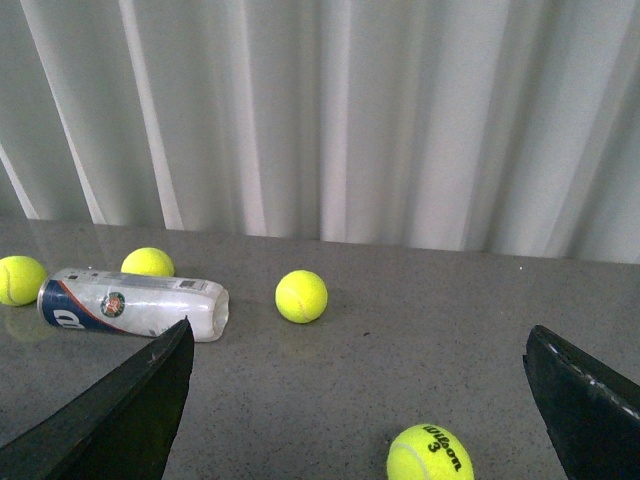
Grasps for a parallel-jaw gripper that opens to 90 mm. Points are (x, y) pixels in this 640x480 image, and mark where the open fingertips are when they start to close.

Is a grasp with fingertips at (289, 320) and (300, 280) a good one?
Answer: Yes

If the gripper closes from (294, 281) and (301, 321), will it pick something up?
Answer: Yes

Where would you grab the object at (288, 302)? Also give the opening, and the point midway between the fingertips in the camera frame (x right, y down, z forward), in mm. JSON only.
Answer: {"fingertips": [[272, 308], [331, 290]], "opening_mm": 86, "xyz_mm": [-23, 71, 524]}

